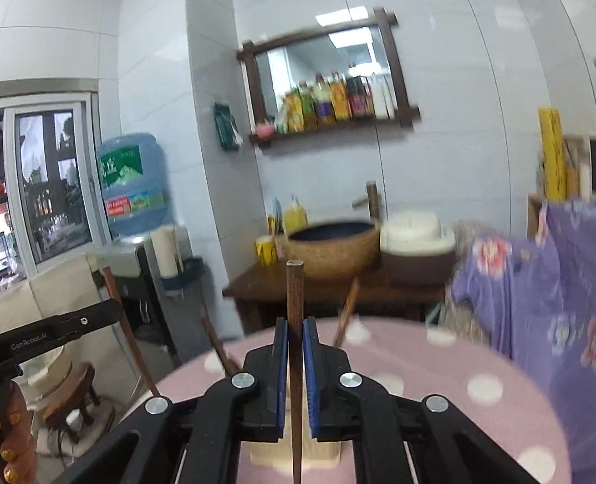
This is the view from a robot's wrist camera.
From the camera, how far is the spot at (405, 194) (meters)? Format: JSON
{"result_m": 1.144}
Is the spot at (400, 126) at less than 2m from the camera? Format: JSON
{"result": true}
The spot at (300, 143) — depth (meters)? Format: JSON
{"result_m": 1.240}
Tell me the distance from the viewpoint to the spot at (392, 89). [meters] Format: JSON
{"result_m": 1.014}
